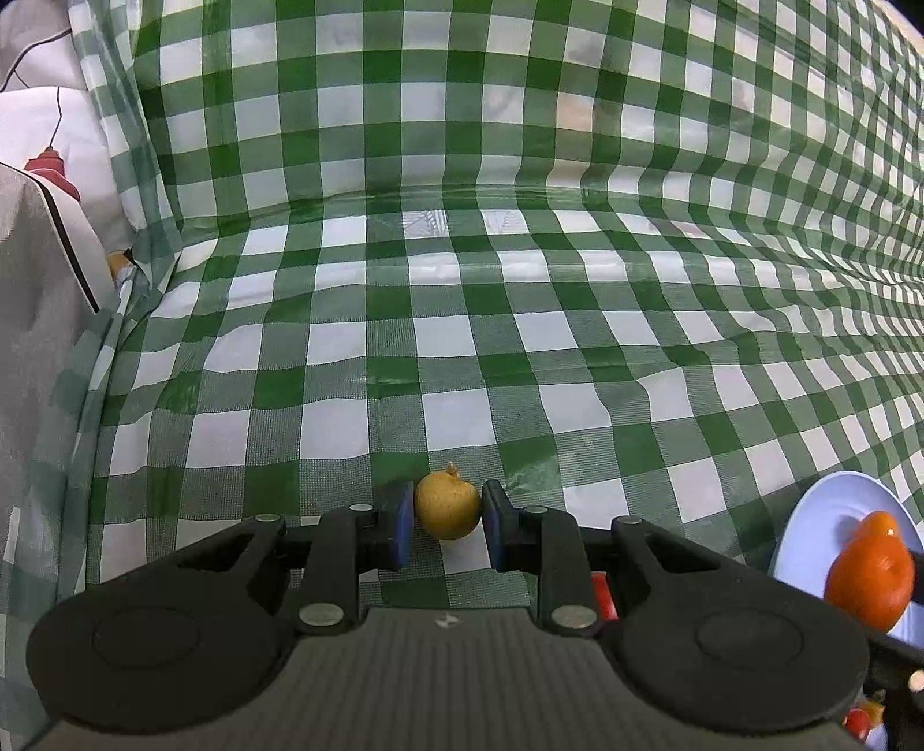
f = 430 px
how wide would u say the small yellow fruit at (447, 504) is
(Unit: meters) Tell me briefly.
The width of the small yellow fruit at (447, 504) is 0.022m.

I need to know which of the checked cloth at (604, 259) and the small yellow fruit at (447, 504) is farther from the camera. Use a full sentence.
Checking the checked cloth at (604, 259) against the small yellow fruit at (447, 504), the farther from the camera turns out to be the checked cloth.

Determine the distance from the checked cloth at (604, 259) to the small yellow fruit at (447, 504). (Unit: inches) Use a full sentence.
The estimated distance from the small yellow fruit at (447, 504) to the checked cloth at (604, 259) is 9.2in.

